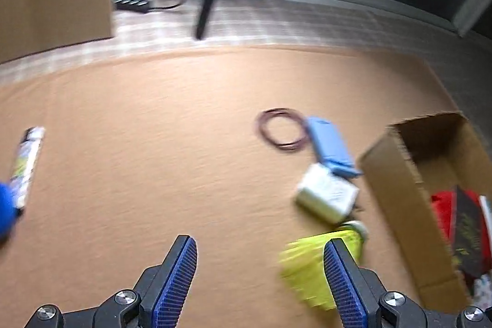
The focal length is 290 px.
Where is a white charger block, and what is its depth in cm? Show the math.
Location: (329, 196)
Endpoints: (302, 179), (351, 209)
Apparent size = sqrt((351 - 302)^2 + (209 - 179)^2) = 57 px
Physical size: about 5.1 cm
Depth = focal length * physical size / apparent size = 290 * 5.1 / 57 = 25.9 cm
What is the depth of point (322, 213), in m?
0.246
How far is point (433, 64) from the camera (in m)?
0.497
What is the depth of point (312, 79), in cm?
34.7
